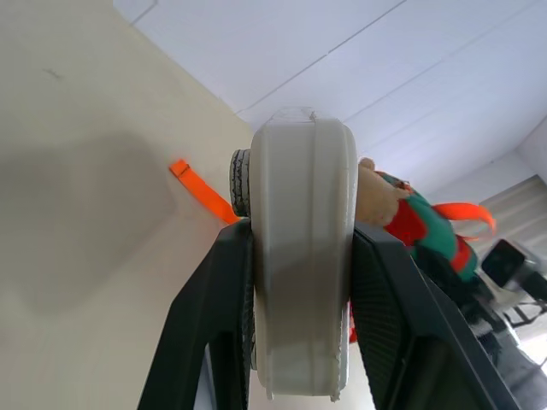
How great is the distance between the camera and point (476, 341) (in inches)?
2.45

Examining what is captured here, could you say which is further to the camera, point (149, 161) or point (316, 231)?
point (149, 161)

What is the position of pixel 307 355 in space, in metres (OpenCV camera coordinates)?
(0.010, 0.042, 0.095)

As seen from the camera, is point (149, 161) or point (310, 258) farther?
point (149, 161)

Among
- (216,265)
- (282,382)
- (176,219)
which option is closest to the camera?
(216,265)

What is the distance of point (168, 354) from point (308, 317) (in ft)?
0.134

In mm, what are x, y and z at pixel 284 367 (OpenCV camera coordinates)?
(3, 47, 97)

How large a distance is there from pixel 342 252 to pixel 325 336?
2.6 cm

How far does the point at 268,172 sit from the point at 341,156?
0.018 meters

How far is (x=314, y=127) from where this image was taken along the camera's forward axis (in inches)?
3.31

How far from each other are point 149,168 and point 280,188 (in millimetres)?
246

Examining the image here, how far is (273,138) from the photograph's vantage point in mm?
84

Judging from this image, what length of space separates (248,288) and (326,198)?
2.8 centimetres

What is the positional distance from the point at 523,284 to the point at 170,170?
13.59 inches

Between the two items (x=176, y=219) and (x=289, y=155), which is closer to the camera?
(x=289, y=155)

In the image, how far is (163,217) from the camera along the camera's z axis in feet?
0.925

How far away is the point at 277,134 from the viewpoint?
8.4 cm

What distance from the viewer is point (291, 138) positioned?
83 millimetres

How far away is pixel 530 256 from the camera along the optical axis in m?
0.305

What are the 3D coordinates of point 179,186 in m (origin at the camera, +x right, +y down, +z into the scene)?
(-0.092, -0.019, 0.328)

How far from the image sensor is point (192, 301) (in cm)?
6.7

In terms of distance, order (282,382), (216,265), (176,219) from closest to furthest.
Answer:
(216,265), (282,382), (176,219)

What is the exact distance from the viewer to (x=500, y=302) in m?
0.305
